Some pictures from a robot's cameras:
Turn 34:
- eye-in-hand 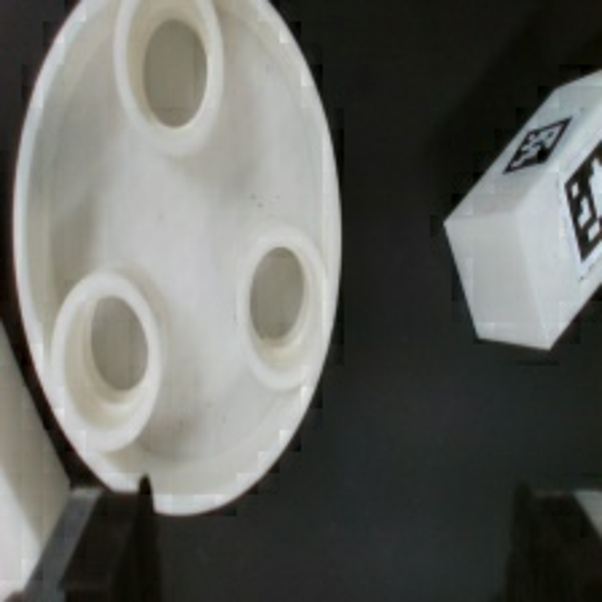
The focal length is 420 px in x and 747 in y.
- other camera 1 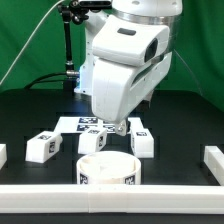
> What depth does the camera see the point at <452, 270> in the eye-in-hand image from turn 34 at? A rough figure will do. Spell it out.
seven inches
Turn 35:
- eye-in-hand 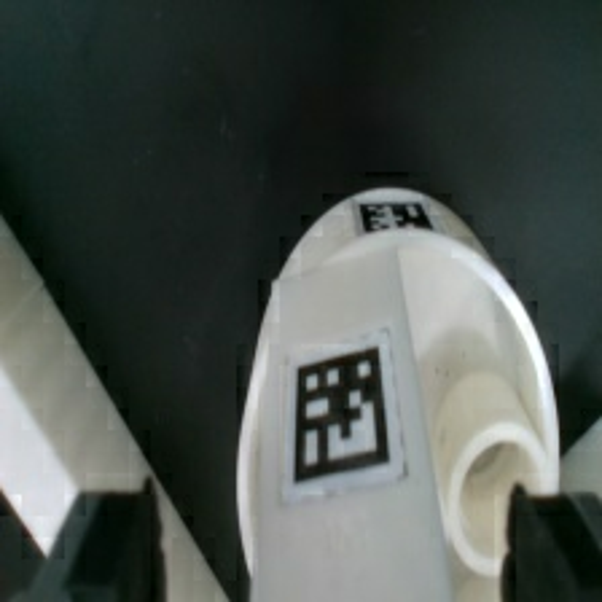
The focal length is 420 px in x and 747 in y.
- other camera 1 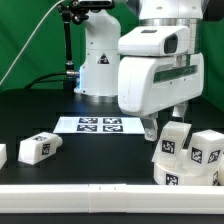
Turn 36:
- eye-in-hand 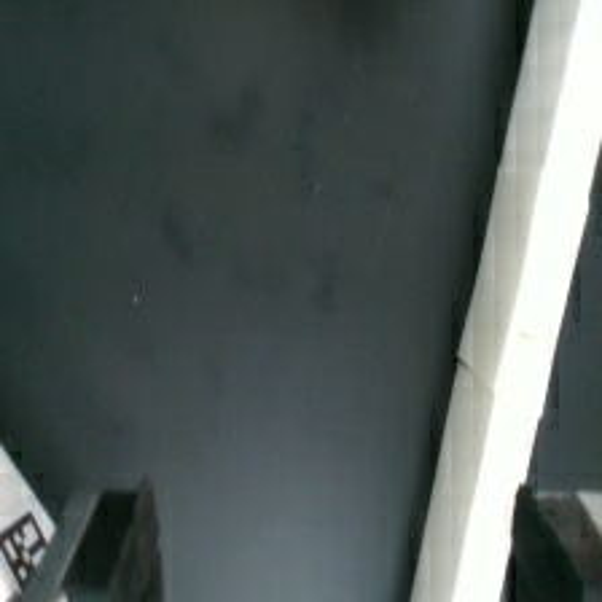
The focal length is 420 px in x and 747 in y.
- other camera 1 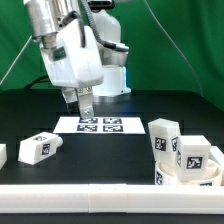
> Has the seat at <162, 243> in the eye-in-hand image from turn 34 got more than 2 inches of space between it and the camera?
yep
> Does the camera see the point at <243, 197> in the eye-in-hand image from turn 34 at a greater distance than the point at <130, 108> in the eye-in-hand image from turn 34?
yep
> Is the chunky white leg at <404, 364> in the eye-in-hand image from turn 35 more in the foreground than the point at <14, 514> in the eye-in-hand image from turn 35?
yep
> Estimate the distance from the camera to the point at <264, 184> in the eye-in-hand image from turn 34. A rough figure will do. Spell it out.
six inches
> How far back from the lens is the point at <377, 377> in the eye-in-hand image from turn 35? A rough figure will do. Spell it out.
four inches
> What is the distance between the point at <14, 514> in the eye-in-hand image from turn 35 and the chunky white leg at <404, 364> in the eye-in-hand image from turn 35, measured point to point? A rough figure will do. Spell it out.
seven inches
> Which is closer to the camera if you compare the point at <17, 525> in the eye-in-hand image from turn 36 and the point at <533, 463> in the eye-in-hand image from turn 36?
the point at <17, 525> in the eye-in-hand image from turn 36
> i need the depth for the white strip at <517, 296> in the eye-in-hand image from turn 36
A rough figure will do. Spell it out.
seven inches
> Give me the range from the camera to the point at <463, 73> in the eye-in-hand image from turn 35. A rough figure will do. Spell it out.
five inches
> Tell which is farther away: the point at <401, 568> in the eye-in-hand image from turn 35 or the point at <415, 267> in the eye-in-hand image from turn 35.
the point at <415, 267> in the eye-in-hand image from turn 35
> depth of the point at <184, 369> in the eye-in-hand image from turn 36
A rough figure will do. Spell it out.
seven inches
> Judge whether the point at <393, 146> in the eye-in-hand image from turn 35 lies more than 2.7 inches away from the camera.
yep
